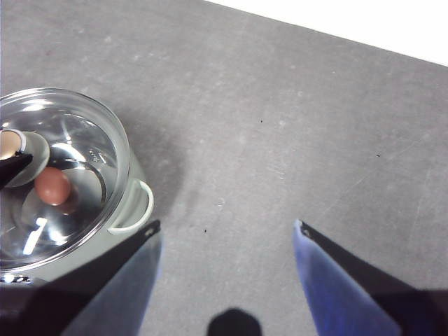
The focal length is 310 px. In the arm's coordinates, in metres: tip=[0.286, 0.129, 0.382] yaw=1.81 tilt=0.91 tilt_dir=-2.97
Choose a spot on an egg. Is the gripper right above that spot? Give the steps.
Egg: at (54, 186)
Going straight down, the gripper lands at: (203, 315)
Gap right in the picture ≈ -0.208 m
Gap up in the picture ≈ 0.147 m
Picture right, in the arm's axes = (cos(yaw), sin(yaw)) = (cos(1.81), sin(1.81)) = (-0.237, 0.972)
Picture up, in the arm's axes = (-sin(yaw), cos(yaw)) = (-0.972, -0.237)
Move = gap right × picture right + gap up × picture up = -0.208 × (-0.237, 0.972) + 0.147 × (-0.972, -0.237) = (-0.094, -0.237) m
New position = tip + move = (0.286, 0.129) + (-0.094, -0.237) = (0.192, -0.108) m
Length of the move = √((-0.094)² + (-0.237)²) = 0.255 m
Lined up (within 0.02 m)? 0.255 ≥ 0.02, so no
